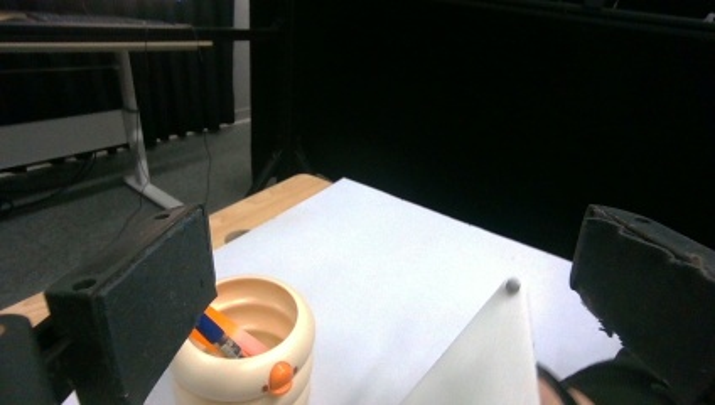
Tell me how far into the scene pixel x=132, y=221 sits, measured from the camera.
151.9 cm
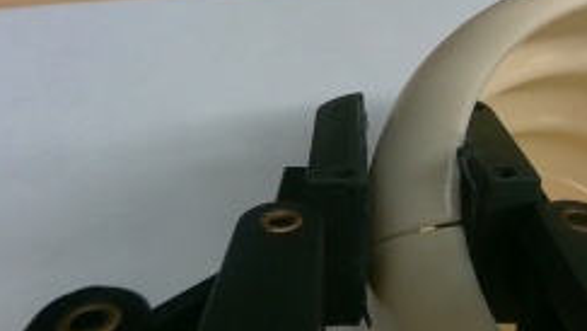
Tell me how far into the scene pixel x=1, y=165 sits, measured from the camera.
20.7 cm
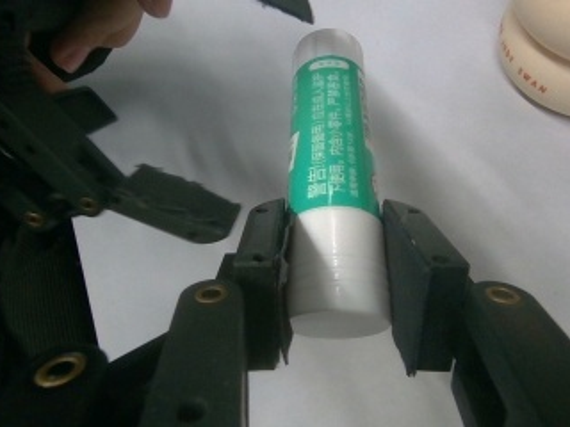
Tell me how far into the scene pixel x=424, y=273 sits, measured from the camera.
6.6 cm
